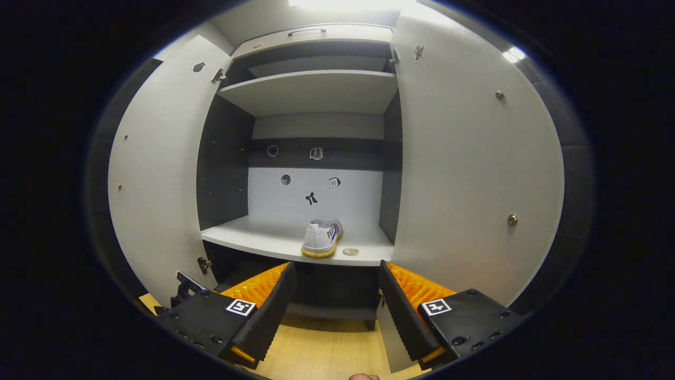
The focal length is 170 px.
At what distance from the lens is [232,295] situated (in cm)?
7.2

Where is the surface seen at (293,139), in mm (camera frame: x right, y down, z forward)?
(-156, -215, 540)

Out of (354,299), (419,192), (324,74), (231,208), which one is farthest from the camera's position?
(231,208)

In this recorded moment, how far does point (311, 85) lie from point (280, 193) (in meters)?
0.404

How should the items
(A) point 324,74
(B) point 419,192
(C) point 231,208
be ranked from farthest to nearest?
1. (C) point 231,208
2. (A) point 324,74
3. (B) point 419,192

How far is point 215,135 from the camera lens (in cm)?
34.4

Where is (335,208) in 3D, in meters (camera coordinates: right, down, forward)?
(-0.014, 0.054, 0.559)

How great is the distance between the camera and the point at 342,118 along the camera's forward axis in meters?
0.527

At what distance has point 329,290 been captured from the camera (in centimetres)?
40.5

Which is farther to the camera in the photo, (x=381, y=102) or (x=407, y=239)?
(x=381, y=102)

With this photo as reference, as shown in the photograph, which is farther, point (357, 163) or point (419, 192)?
point (357, 163)

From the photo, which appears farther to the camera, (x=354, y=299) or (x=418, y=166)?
(x=354, y=299)

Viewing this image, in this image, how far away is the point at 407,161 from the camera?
0.250 meters

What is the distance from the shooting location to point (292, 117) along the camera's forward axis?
1.746 ft

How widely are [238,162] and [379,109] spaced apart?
50.5 centimetres

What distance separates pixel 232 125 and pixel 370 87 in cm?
42.5

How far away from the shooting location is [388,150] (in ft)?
1.518

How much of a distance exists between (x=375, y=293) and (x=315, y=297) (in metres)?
0.166

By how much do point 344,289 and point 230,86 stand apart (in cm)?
71.9

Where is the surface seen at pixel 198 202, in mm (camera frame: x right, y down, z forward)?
(-348, 25, 306)

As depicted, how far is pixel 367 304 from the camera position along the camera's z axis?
339mm

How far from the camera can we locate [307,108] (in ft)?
1.596

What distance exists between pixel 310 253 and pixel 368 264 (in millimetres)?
114
